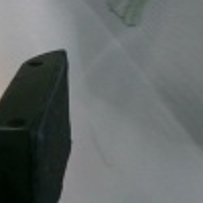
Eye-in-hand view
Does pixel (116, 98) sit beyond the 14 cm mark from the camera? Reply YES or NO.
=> YES.
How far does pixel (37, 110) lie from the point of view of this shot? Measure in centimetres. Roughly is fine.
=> 8 cm.
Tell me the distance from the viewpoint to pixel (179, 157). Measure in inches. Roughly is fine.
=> 8 in.
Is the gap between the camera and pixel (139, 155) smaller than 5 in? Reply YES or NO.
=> NO.
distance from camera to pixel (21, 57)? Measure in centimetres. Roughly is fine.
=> 20 cm.
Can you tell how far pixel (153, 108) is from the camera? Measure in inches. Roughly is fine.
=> 8 in.
